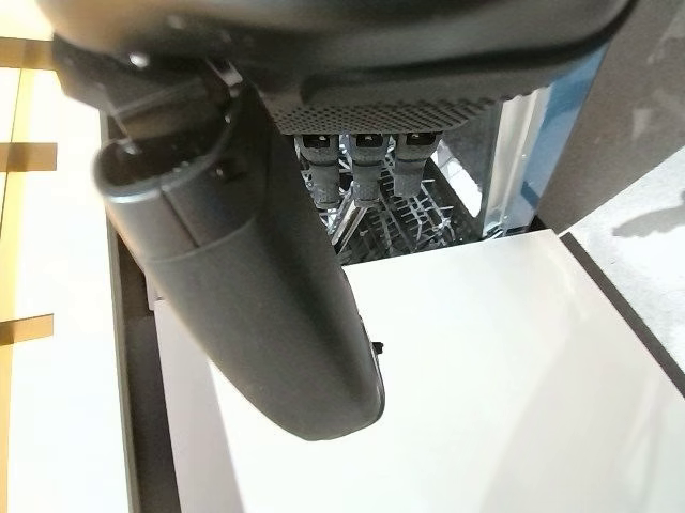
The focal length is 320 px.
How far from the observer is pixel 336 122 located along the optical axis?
88 millimetres

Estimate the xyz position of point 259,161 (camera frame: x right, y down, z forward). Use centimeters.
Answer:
(-1.3, -1.7, 5.4)

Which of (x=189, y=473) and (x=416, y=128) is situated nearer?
(x=416, y=128)

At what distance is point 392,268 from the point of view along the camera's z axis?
52.4 cm

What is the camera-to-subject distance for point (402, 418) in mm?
365

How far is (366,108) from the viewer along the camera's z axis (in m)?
0.077

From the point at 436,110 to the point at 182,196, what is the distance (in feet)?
0.193

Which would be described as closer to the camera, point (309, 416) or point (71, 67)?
point (71, 67)

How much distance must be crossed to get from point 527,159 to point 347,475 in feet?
1.496

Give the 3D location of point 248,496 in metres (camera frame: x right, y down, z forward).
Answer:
(-0.073, 0.186, 0.261)

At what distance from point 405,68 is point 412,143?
0.272 ft

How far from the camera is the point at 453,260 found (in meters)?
0.610

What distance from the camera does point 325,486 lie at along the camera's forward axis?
29.2 cm

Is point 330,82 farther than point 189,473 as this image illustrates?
No

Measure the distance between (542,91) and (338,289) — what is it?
15.59 inches

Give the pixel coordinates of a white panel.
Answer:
(482,374)

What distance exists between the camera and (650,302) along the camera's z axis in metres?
0.704

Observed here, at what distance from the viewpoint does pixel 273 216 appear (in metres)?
0.056
